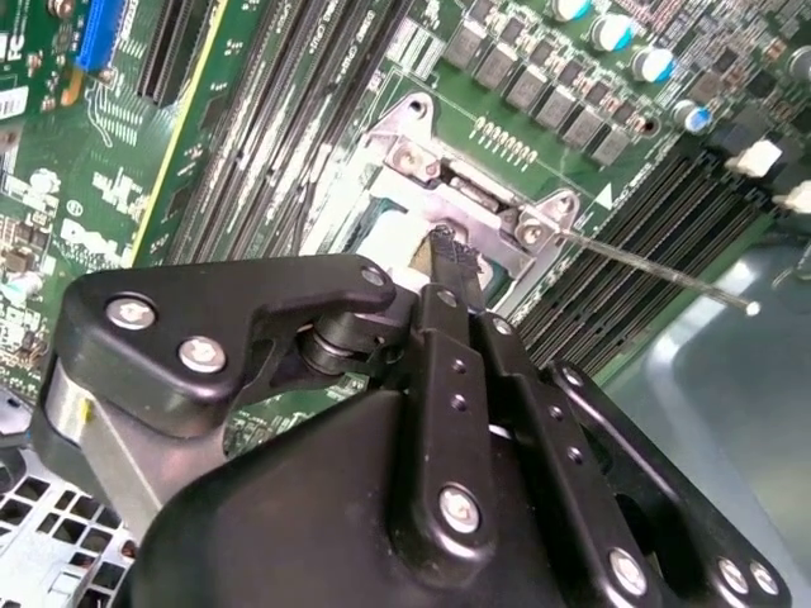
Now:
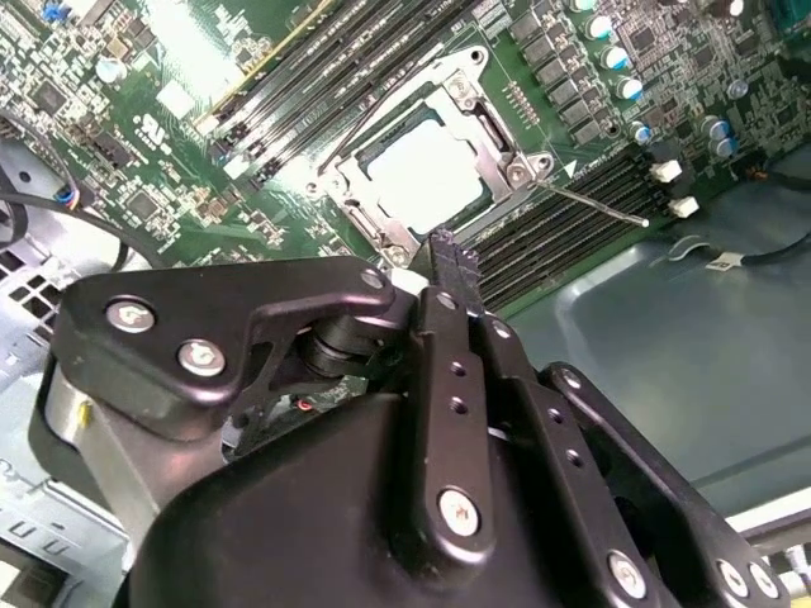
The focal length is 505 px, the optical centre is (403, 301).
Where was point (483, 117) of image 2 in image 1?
[456, 180]
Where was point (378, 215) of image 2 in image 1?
hidden
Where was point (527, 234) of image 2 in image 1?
[578, 297]
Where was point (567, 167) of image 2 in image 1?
[599, 198]
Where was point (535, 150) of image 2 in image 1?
[545, 192]
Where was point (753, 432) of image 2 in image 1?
out of view
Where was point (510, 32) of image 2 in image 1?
[448, 60]
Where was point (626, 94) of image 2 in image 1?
[650, 74]
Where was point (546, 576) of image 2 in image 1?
on the gripper
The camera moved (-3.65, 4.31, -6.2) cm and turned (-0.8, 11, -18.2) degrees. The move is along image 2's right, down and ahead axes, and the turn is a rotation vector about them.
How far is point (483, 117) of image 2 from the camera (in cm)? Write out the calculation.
Same point in image 1: (456, 180)
Lens distortion: small
With the camera's turn undone = (456, 180) rotated by (0.8, -11, 18.2) degrees = (397, 181)
Shift in x = 397 - 483 = -86 px
Pixels from centre = 397 - 403 = -6 px
Depth = (focal length * move right - pixels from centre * move ahead) / shift = (505 * (-3.65) - (-6) * (-6.2)) / (-86) = (-1843.25 - 37.2) / (-86) = -1880.45 / (-86) = 21.9 cm
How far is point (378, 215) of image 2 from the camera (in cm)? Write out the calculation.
Same point in image 1: hidden, so can't triangulate
Depth by eye: about 24.0 cm
